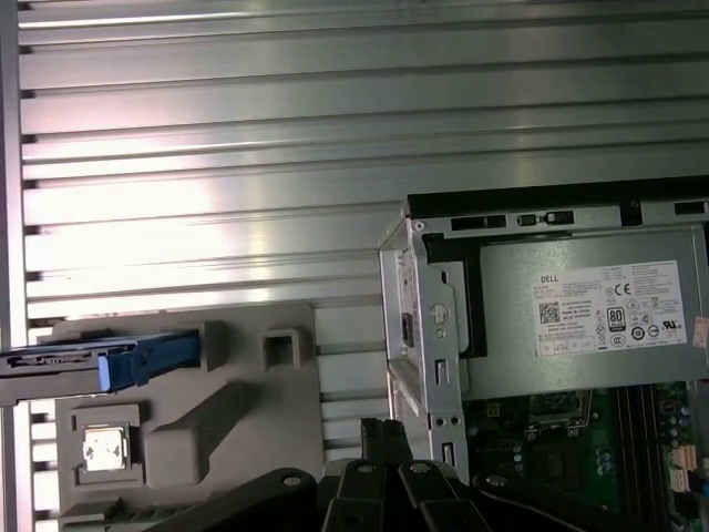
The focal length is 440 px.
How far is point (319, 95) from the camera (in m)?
0.383
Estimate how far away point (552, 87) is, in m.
0.389
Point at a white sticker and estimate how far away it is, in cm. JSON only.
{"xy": [609, 307], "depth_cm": 22.0}
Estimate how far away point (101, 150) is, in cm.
37.6
